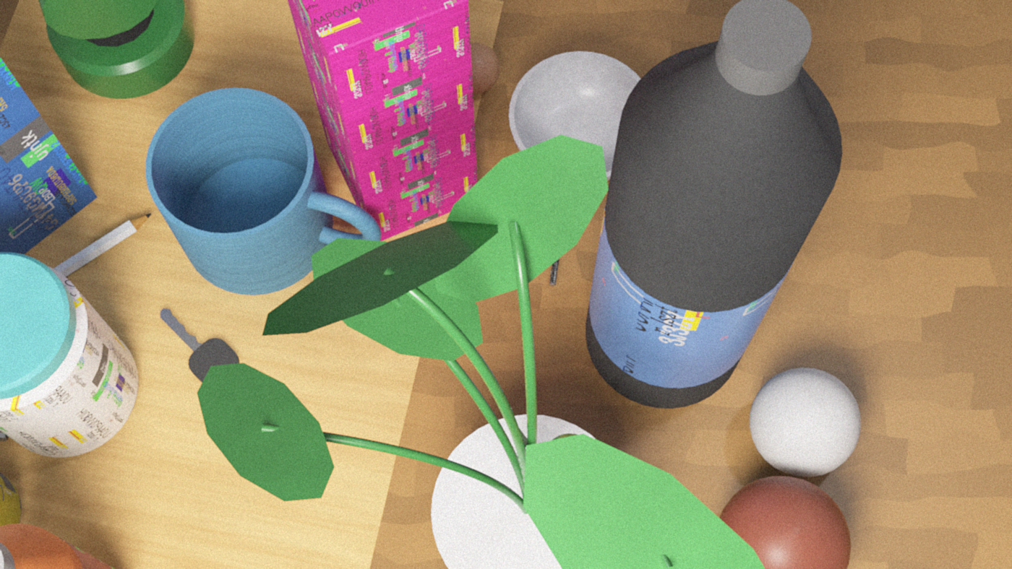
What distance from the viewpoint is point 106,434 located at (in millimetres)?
695

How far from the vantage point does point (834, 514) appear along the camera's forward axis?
0.637 meters

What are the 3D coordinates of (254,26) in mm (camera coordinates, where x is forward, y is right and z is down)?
(802, -154, -158)

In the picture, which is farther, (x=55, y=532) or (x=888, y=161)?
(x=888, y=161)

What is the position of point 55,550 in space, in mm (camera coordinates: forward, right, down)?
(569, -196, 116)

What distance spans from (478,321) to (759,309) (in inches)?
6.49

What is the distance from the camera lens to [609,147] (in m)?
0.768

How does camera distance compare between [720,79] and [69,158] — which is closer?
[720,79]

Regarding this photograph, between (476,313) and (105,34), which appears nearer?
(476,313)

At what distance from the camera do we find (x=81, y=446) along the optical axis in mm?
689

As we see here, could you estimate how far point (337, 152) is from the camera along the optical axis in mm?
726

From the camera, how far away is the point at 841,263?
74.6cm

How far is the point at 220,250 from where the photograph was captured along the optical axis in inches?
26.68

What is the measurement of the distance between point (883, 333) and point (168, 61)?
44.0 centimetres

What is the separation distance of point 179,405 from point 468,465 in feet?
0.618

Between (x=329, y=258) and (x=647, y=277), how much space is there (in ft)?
0.443

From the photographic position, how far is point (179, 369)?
0.723 metres

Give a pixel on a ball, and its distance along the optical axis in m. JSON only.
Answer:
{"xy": [790, 524], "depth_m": 0.626}
